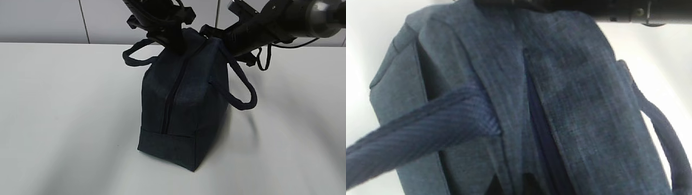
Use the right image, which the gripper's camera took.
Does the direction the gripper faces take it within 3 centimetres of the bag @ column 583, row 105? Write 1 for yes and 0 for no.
0
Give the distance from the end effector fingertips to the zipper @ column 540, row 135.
0.031 metres
